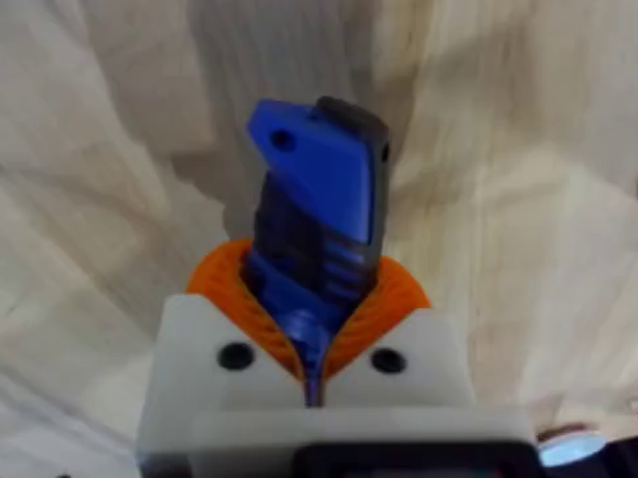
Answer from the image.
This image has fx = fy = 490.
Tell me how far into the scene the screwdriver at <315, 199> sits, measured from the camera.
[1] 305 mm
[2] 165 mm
[2] 165 mm
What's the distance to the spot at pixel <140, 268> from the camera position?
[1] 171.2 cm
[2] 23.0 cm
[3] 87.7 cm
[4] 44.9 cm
[2] 23.0 cm
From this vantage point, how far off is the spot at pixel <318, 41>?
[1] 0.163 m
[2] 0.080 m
[1] 0.163 m
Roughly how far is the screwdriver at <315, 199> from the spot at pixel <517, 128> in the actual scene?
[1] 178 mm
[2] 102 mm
[2] 102 mm
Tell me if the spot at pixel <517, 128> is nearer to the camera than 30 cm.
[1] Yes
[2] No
[1] Yes
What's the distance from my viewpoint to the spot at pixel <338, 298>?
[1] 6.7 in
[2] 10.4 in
[1] 6.7 in
